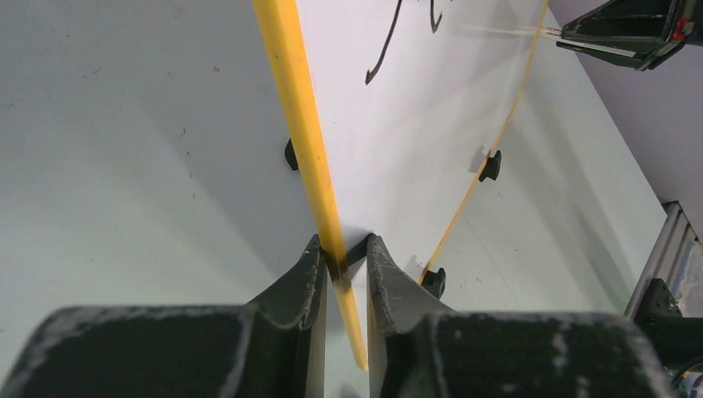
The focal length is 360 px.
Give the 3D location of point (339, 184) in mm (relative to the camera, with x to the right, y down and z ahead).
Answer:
(-5, -5, 112)

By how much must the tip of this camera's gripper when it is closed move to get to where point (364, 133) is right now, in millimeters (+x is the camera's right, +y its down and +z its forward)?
(5, -40, -35)

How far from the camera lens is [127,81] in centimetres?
23.3

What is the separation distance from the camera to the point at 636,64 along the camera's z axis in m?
0.348

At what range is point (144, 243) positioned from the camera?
0.214 metres

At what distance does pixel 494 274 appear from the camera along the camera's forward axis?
0.358 metres

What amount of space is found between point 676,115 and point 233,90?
691mm

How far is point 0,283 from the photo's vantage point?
17.9 centimetres

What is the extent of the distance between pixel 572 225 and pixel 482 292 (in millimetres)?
199

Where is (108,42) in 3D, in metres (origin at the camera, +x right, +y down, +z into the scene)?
(-0.162, -0.104, 0.233)

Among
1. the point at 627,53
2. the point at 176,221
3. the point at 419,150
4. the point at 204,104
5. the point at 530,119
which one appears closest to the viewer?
the point at 419,150

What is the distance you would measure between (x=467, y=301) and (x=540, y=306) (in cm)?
10.9

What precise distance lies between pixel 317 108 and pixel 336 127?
0.037 feet

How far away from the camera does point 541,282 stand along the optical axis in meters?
0.393

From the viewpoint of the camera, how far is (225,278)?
0.761 feet

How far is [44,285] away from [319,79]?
0.200 metres

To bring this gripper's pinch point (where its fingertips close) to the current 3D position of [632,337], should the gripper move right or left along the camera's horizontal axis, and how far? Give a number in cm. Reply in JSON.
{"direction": "right", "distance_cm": 2.7}

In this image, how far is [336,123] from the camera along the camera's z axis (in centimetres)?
9.7

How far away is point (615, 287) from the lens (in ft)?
1.534

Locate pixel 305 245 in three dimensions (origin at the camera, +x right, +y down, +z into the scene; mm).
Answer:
(-36, 34, 266)

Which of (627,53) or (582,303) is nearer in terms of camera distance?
(627,53)

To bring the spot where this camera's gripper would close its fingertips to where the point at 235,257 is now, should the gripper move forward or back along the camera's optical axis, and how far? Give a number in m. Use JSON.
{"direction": "forward", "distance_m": 0.090}

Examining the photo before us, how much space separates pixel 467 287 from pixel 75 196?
311 millimetres

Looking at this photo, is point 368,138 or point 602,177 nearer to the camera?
point 368,138

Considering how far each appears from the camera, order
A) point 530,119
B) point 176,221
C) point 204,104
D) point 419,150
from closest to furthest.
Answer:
point 419,150
point 176,221
point 204,104
point 530,119

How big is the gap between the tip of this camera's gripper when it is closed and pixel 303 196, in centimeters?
13.2

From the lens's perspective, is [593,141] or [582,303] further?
[593,141]
